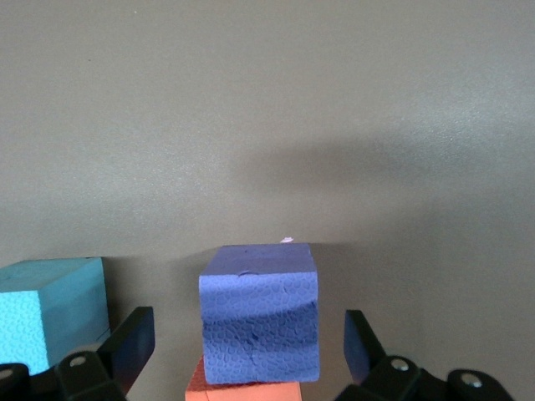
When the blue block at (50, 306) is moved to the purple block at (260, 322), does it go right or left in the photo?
Right
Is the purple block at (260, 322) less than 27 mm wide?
No
